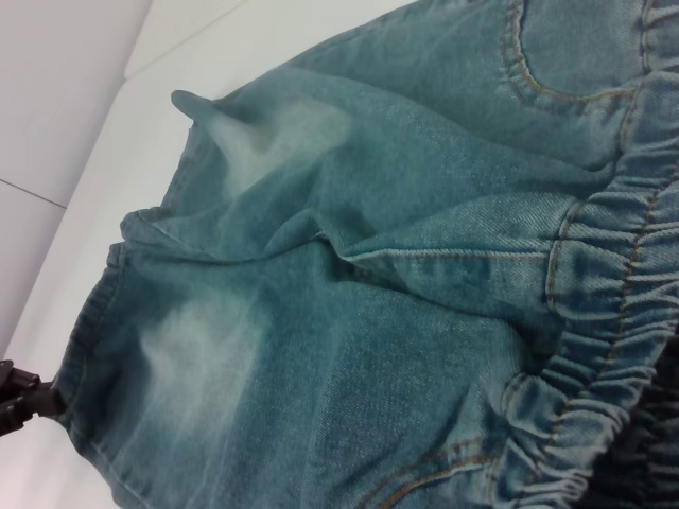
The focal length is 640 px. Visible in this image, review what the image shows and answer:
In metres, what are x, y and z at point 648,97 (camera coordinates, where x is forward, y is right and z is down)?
(0.234, 0.109, -0.057)

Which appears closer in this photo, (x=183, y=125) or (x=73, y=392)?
(x=73, y=392)

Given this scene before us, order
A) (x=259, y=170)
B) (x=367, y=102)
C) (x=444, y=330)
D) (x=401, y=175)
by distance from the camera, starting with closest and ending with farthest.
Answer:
(x=444, y=330) → (x=401, y=175) → (x=367, y=102) → (x=259, y=170)

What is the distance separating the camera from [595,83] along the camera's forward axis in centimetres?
26.3

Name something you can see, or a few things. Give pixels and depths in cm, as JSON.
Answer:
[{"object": "ruffled waist", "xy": [605, 351], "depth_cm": 21.1}]

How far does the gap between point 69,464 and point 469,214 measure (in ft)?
1.417

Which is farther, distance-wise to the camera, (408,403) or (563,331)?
(408,403)

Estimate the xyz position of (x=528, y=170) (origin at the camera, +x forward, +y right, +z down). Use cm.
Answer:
(25.3, 7.2, -3.4)

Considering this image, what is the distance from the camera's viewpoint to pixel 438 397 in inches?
10.04

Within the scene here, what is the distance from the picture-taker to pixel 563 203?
0.755 ft

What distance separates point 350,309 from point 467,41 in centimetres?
15.8

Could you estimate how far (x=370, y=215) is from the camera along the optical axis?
0.324m

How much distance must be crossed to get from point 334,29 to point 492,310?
12.06 inches

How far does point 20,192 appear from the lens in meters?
0.863

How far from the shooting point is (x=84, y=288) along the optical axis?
0.687 m

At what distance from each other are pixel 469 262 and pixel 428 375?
0.050m

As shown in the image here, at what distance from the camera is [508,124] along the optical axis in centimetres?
29.6

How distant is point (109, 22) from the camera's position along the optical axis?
927 millimetres
